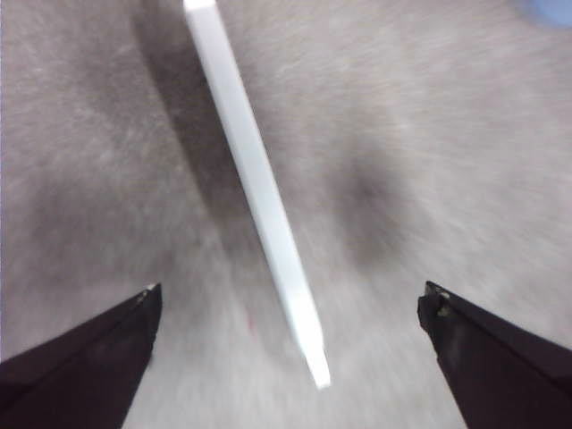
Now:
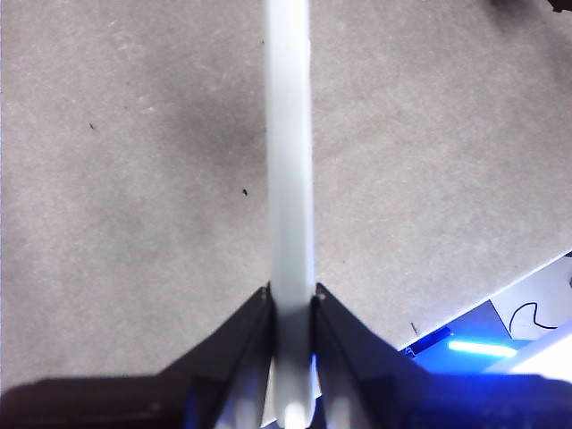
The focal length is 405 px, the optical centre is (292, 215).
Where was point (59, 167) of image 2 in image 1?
out of view
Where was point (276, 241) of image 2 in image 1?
moved
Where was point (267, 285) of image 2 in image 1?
on the gripper
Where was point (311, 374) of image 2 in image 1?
moved
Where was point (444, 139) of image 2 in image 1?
[491, 271]
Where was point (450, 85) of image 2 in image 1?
[506, 181]
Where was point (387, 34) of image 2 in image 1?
[417, 86]
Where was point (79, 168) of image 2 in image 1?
out of view
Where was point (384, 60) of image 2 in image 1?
[409, 130]
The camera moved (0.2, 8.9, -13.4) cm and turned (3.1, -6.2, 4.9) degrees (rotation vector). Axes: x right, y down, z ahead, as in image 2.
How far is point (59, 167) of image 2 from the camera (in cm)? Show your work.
Match in image 1: out of view, so can't triangulate
Depth by eye: about 30.1 cm
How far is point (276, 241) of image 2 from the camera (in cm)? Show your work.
Match in image 1: it moved, so can't triangulate
Depth by eye: about 11.1 cm
